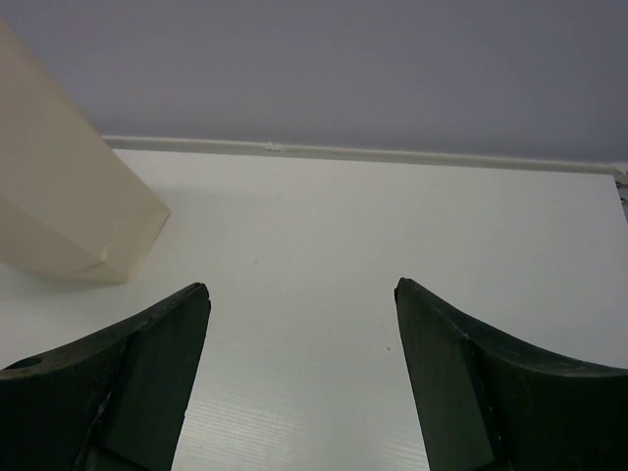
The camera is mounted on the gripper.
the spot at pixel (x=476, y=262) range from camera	18.2 inches
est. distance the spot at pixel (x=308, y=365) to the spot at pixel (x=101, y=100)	21.9 inches
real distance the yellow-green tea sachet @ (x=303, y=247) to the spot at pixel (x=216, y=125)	Not in view
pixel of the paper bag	(x=59, y=196)
